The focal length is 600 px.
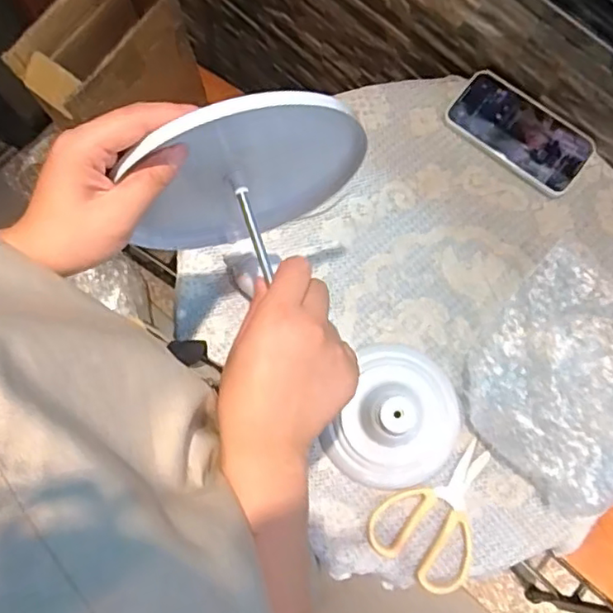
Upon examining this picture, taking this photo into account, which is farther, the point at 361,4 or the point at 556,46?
the point at 361,4

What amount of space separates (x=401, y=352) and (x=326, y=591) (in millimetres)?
955

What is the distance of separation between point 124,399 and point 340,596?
125.5 centimetres

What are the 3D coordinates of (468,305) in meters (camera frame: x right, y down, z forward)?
(0.180, -0.001, 0.664)

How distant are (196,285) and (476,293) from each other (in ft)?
1.03

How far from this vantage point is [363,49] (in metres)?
0.88

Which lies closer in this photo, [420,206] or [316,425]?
[316,425]

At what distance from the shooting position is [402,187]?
68.6cm

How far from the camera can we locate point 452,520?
61.3cm

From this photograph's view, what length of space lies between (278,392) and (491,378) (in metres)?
0.32

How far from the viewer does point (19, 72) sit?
2.597 feet

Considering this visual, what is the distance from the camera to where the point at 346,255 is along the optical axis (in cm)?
67.4

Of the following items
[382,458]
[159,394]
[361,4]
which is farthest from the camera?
[361,4]

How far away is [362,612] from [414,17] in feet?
4.04

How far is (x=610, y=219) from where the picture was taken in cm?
68.2

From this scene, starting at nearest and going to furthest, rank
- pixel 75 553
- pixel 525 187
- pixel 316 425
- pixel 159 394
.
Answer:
pixel 75 553 → pixel 159 394 → pixel 316 425 → pixel 525 187

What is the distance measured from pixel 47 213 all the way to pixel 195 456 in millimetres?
167

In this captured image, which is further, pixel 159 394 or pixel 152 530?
pixel 159 394

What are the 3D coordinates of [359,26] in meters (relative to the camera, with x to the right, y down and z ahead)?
(0.075, -0.396, 0.842)

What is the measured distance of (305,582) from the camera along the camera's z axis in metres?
0.34

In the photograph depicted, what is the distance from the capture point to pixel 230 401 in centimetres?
35.9

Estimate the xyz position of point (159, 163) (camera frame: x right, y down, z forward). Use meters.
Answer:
(-0.093, -0.090, 0.375)

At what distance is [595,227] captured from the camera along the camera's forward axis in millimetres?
681
